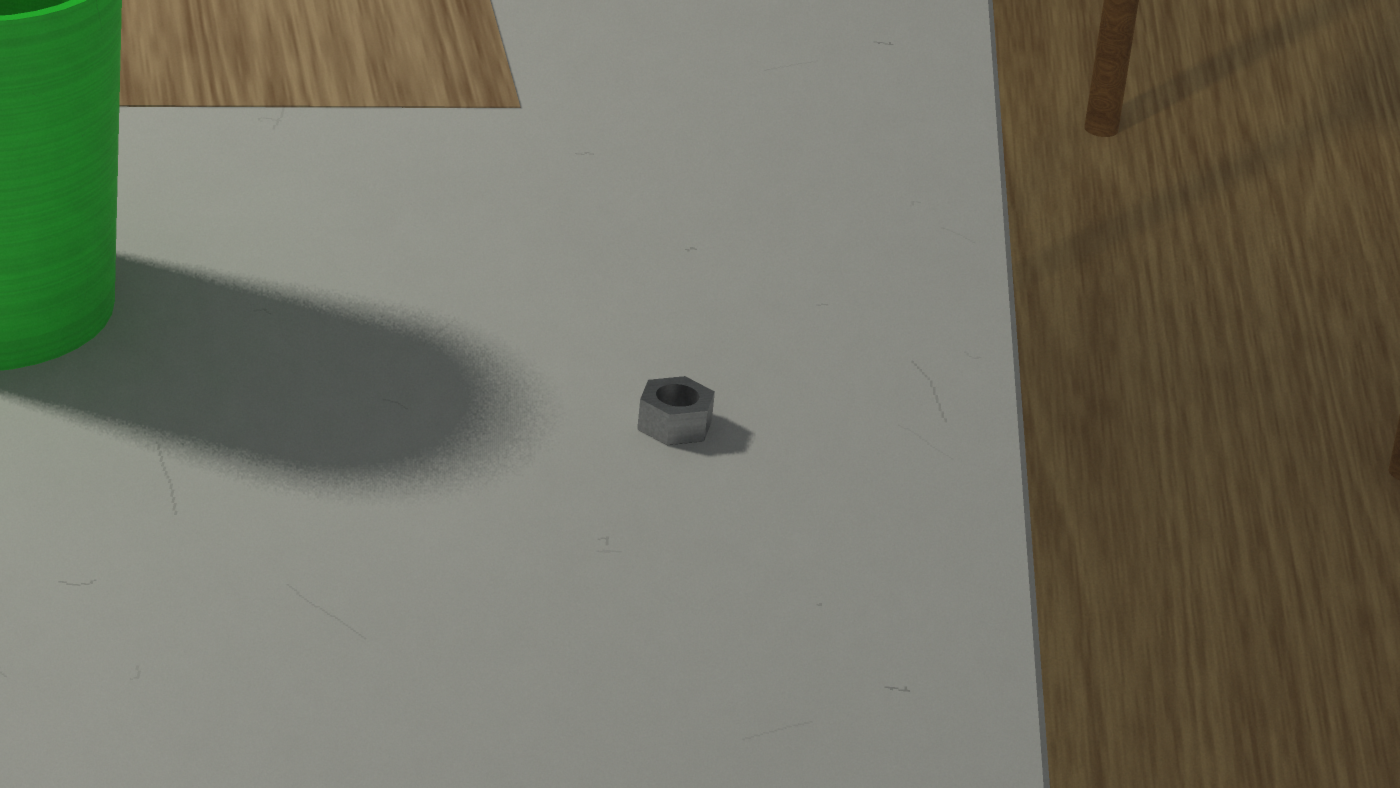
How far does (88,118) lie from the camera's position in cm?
117.8

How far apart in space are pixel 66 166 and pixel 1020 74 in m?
2.45

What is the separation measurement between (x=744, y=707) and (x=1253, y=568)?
1.89m

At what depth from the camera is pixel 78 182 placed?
1.18 m

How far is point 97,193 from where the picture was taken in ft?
3.92

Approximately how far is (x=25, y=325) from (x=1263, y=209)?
2.31 m

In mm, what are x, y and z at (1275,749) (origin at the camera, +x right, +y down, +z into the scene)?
(371, 229, 2762)

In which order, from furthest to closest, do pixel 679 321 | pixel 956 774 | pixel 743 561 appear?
pixel 679 321
pixel 743 561
pixel 956 774

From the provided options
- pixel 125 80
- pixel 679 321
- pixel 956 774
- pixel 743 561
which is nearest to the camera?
pixel 956 774

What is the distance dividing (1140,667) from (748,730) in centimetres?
177.2

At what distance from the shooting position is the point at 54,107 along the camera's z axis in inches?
45.87

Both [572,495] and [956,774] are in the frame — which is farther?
[572,495]

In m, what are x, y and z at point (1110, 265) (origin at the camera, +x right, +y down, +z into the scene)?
(0.316, -0.099, 3.303)

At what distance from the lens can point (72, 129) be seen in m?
1.17

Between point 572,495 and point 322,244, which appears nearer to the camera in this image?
point 572,495

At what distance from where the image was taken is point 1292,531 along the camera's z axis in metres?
2.99

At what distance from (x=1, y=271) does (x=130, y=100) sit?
172mm

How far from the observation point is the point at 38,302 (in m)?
1.19

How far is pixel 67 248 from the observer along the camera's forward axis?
119.2cm

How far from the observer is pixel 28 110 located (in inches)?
45.68

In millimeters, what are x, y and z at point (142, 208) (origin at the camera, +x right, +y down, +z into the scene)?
(-167, -56, 1286)
